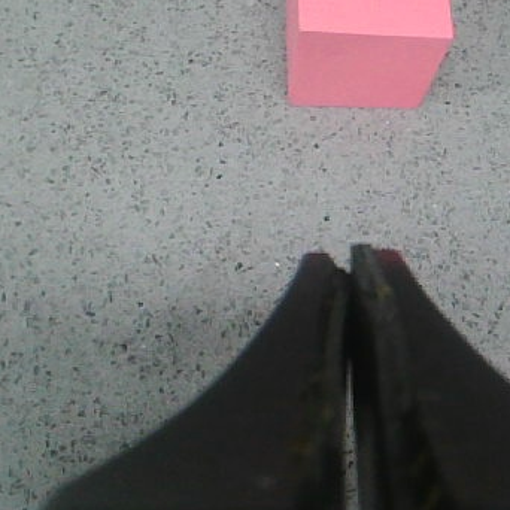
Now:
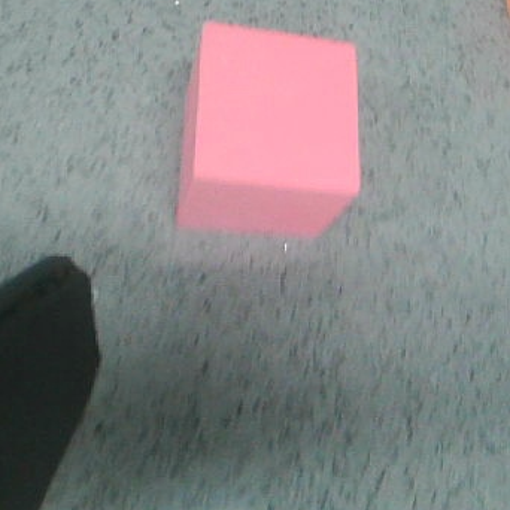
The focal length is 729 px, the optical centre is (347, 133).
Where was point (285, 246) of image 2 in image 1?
[389, 118]
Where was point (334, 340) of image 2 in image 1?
[444, 197]
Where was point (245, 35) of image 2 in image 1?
out of view
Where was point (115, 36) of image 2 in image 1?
out of view
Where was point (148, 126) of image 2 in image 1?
[255, 22]
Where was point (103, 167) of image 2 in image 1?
[219, 58]
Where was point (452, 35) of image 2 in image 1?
out of view
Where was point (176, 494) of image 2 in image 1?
hidden
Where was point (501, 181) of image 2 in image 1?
out of view
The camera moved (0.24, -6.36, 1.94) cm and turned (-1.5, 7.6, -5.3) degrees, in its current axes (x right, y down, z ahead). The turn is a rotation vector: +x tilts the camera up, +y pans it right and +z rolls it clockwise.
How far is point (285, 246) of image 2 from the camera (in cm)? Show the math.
Match in image 1: (389, 118)
Lens distortion: small
Without the rotation = (389, 118) rotated by (1.5, -7.6, 5.3) degrees = (294, 98)
Parallax in y = 98 − 246 = -148 px
Pixels from centre = 98 − 133 = -35 px
Depth = (focal length × move down − pixels from centre × move ahead) / parallax = (729 × (-6.36) − (-35) × 1.94) / (-148) = (-4636.44 − (-67.9)) / (-148) = -4568.54 / (-148) = 30.9 cm
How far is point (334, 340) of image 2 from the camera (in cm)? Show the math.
Match in image 1: (444, 197)
Lens distortion: small
Without the rotation = (444, 197) rotated by (1.5, -7.6, 5.3) degrees = (341, 182)
Parallax in y = 182 − 340 = -158 px
Pixels from centre = 182 − 133 = 49 px
Depth = (focal length × move down − pixels from centre × move ahead) / parallax = (729 × (-6.36) − 49 × 1.94) / (-158) = (-4636.44 − 95.06) / (-158) = -4731.5 / (-158) = 29.9 cm
